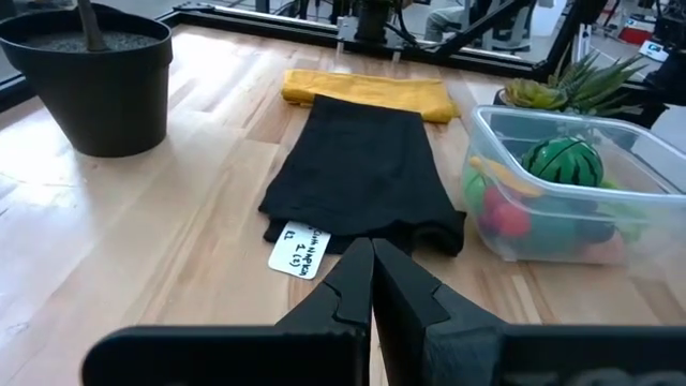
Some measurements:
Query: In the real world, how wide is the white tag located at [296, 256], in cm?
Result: ~3.6 centimetres
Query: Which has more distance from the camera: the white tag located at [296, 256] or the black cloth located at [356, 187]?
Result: the black cloth
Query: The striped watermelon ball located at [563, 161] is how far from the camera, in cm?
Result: ~27.8 centimetres
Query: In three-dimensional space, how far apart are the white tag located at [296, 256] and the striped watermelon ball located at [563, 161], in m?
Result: ~0.225 metres
